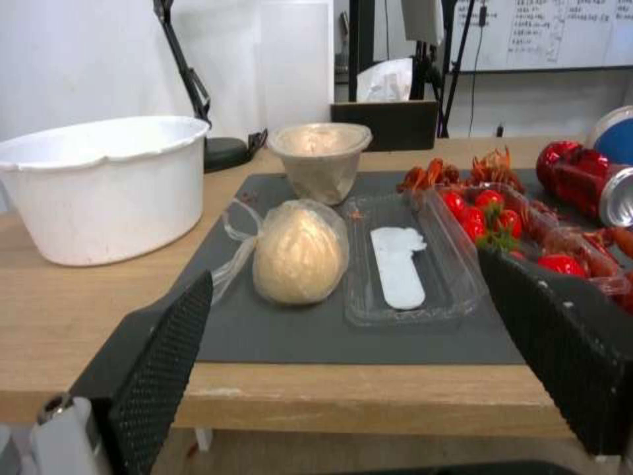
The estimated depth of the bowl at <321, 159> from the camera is 15.0in.
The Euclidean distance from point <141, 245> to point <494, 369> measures 13.8in.
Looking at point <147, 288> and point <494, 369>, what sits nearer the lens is point <494, 369>.
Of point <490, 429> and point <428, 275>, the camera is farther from point <428, 275>.
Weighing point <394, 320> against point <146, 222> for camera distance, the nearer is point <394, 320>.
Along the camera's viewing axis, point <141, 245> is 14.1in out.
